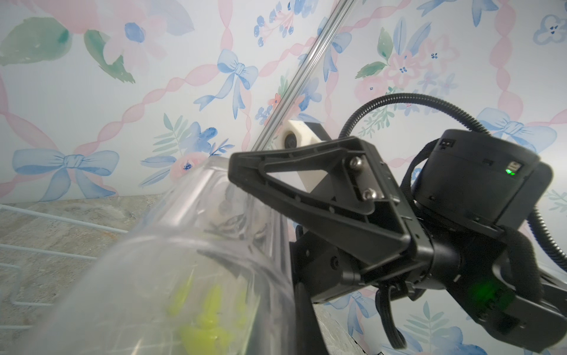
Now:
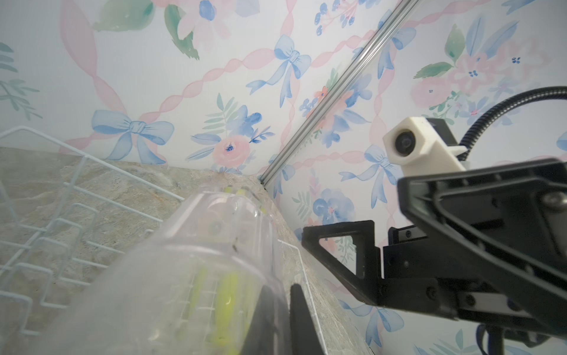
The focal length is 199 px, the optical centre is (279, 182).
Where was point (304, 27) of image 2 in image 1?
[245, 40]
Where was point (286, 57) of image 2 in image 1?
[231, 70]
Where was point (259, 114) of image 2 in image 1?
[213, 129]
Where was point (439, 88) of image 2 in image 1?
[378, 86]
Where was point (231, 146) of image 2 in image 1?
[189, 165]
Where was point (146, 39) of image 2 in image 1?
[67, 68]
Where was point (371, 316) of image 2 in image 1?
[350, 307]
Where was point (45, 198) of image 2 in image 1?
out of view
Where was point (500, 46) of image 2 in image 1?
[420, 44]
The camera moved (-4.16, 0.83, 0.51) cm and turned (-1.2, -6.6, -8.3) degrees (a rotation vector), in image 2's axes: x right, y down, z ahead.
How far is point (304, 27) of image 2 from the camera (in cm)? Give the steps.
Match in image 1: (245, 40)
Lens distortion: small, but non-square pixels can throw off triangulation
Depth by eye ≈ 48.4 cm
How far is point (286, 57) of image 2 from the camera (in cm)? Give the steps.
Match in image 1: (231, 70)
Lens distortion: small, but non-square pixels can throw off triangulation
Depth by eye ≈ 51.3 cm
